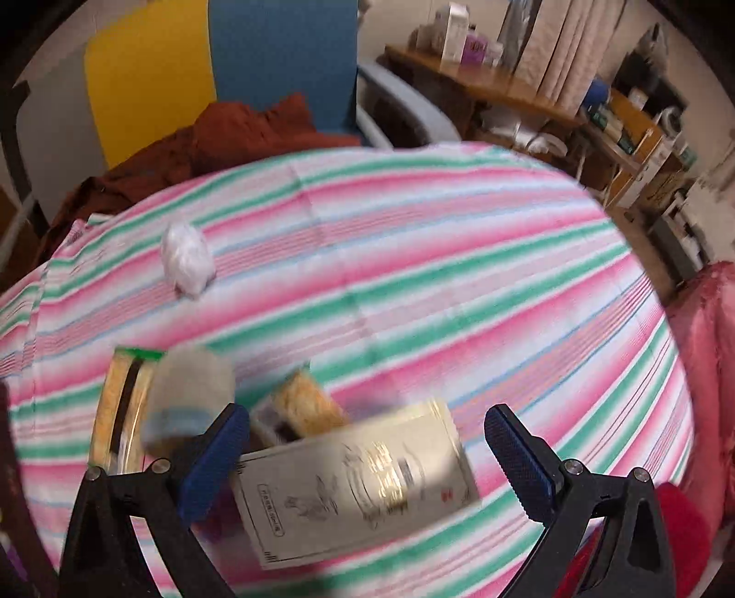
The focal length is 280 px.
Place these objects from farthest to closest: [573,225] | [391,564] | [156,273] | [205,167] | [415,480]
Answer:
[573,225] → [205,167] → [156,273] → [391,564] → [415,480]

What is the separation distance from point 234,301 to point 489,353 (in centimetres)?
19.8

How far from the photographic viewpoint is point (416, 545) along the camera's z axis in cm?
13.7

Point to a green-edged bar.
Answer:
(122, 405)

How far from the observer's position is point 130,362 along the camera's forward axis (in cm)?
15.3

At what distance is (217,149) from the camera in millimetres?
247

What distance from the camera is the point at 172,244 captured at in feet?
0.579

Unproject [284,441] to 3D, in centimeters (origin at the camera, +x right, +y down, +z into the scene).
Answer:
(-4.7, 6.8, 14.6)

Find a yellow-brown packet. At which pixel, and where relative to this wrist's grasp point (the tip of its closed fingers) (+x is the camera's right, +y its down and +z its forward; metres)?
(302, 405), offset (-0.038, 0.012, 0.028)

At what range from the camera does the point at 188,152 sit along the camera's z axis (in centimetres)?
41.5

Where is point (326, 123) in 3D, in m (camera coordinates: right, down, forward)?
(-0.111, -0.555, 0.644)

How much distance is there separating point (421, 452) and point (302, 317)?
13.0 centimetres

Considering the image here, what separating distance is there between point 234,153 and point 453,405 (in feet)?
1.079

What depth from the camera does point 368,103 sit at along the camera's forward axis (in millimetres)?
746

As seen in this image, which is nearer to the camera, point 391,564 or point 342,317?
point 391,564

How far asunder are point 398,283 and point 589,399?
0.662 feet

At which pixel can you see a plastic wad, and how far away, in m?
(185, 257), 0.174 m

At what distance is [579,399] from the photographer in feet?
0.613

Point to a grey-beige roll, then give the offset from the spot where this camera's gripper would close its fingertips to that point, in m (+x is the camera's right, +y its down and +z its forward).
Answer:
[193,391], offset (-0.090, -0.001, -0.007)

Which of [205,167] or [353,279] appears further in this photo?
[205,167]

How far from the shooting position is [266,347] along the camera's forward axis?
0.617ft

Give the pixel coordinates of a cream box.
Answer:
[359, 482]
